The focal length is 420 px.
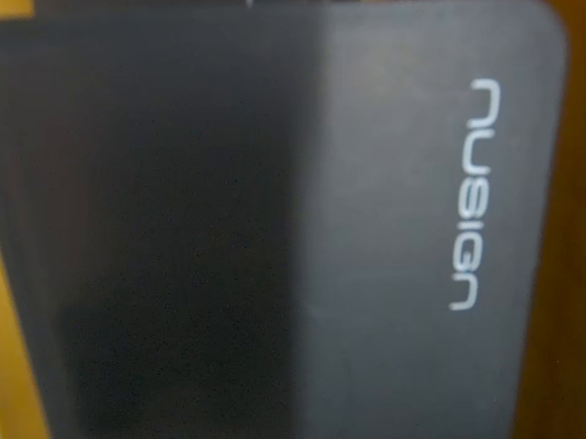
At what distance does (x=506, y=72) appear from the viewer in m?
0.052

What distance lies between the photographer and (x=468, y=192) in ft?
0.179

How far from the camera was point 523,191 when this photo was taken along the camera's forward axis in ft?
0.177

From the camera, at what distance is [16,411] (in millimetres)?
99

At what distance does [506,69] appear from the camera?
0.052 metres
